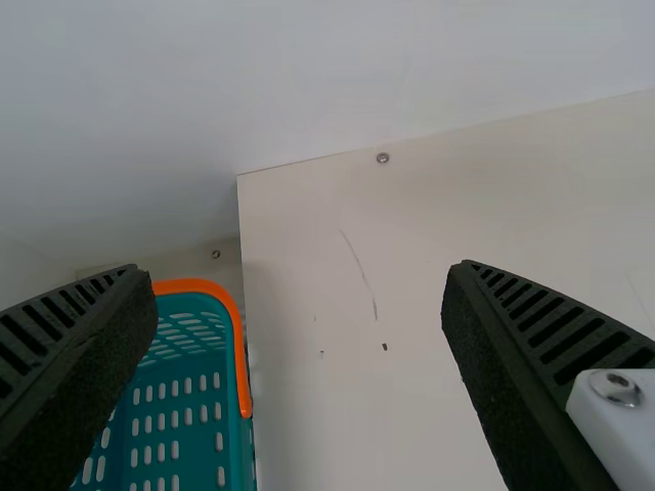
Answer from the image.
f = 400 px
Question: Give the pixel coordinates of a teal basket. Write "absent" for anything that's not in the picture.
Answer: (174, 410)

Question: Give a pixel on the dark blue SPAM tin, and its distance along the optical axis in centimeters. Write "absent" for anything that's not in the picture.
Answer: absent

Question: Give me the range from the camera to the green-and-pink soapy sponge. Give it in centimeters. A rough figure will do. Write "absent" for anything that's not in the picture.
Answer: absent

